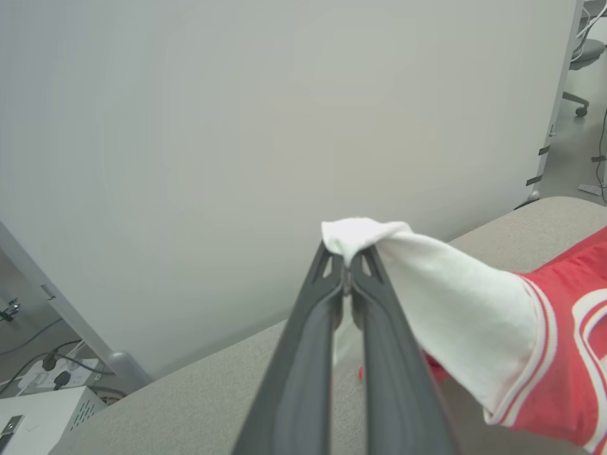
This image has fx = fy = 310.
> Going by depth from the camera, is the spot at pixel (349, 249) the nearer one relative to the power strip @ (48, 378)?
yes
> Going by depth from the camera, is the white metal box @ (19, 423) the nearer one relative to the spot at pixel (178, 148)?
no
> Going by depth from the camera, is the spot at pixel (272, 315) the nearer one relative to the spot at pixel (52, 246)?
no
